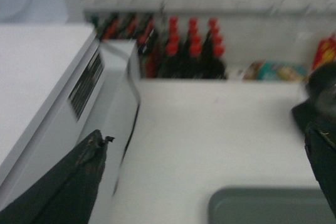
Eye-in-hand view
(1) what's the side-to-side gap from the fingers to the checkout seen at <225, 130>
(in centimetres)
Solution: About 7.6 cm to the right, I think.
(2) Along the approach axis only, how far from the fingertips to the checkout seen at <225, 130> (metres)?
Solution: About 0.266 m along the axis.
